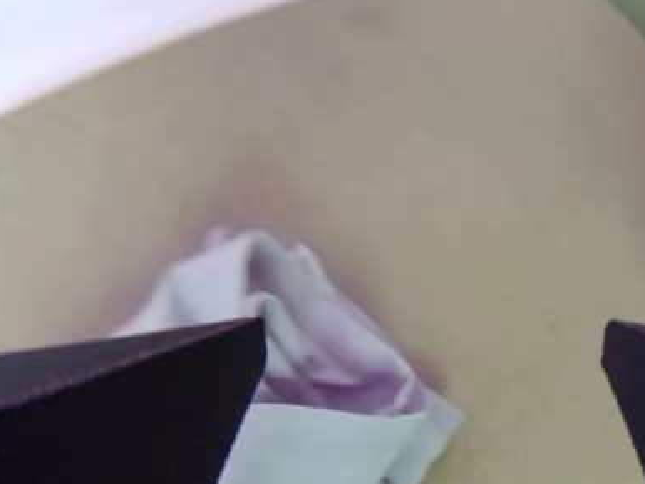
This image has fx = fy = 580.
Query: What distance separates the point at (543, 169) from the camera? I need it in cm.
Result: 40.4 cm
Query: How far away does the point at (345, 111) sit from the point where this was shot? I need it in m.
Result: 0.382 m
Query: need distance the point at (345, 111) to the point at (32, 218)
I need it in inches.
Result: 8.4 in
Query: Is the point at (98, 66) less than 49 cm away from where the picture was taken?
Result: yes
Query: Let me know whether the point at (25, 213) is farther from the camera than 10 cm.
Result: yes
